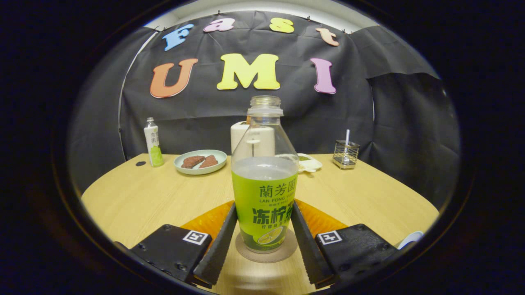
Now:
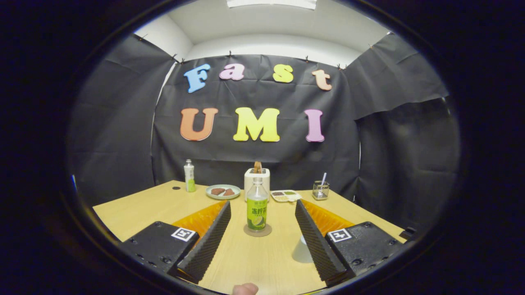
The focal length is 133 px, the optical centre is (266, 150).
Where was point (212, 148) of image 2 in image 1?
[188, 104]
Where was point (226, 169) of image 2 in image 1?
[207, 128]
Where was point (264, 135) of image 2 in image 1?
[259, 81]
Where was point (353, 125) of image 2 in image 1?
[366, 84]
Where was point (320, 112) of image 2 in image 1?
[328, 63]
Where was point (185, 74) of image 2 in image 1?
[164, 37]
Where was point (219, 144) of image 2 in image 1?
[198, 96]
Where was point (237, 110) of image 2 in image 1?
[223, 57]
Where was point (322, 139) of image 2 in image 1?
[333, 91]
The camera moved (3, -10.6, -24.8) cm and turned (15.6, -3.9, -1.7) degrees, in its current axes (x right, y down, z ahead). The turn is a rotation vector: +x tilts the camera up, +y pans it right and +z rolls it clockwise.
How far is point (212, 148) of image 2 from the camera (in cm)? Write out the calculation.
In image 1: (188, 104)
Lens distortion: too large to triangulate
Depth ~ 87.4 cm
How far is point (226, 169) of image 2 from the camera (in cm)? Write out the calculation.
In image 1: (207, 128)
Lens distortion: small
With the camera's turn undone = (207, 128) rotated by (-15.6, 3.9, 1.7) degrees = (218, 163)
Shift in x = 218 - 226 = -8 px, too small to triangulate
Depth ~ 87.8 cm
